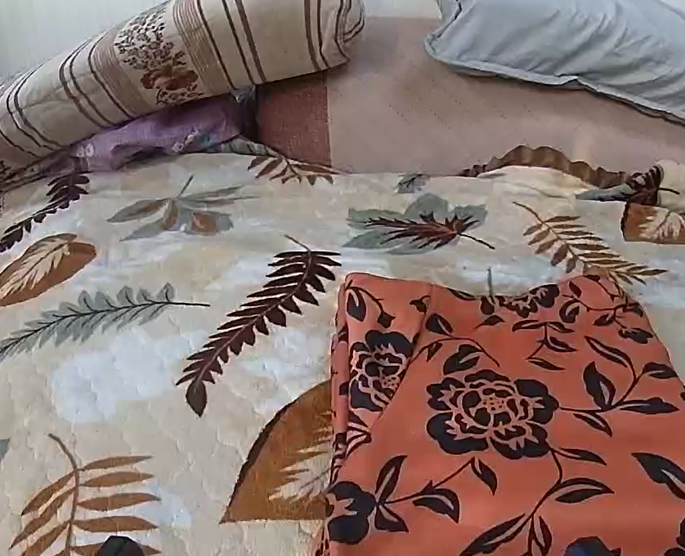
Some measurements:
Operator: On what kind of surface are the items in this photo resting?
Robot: A bed with a patterned cover
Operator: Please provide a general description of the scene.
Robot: An orange cloth with a dark floral print lies folded on a cream bedspread decorated with brown, rust and grey-green leaves. Behind it are a beige striped pillow or bolster, a pale grey pillow and a piece of purple fabric. A pinkish-beige padded surface is visible between the pillows.
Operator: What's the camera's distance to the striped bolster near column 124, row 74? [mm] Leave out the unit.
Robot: 487
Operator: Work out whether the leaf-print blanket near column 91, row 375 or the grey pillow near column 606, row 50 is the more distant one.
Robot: grey pillow
